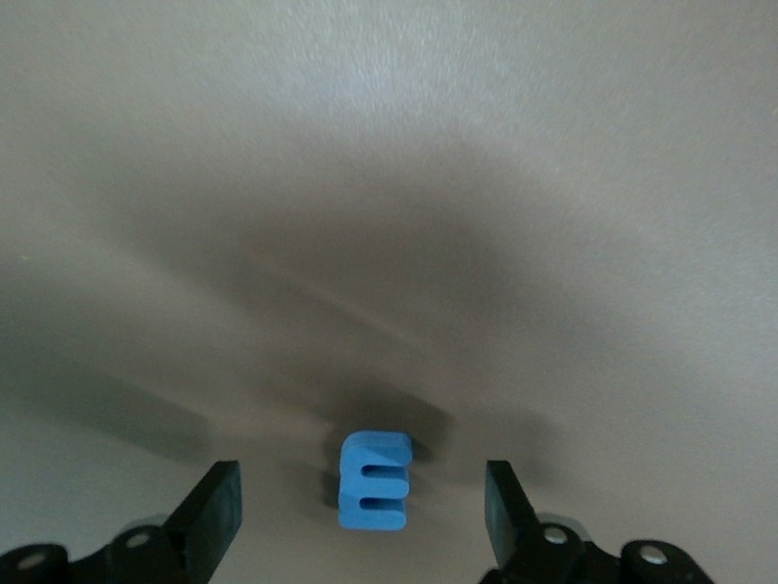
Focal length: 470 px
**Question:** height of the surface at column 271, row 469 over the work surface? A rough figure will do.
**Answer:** 0 millimeters

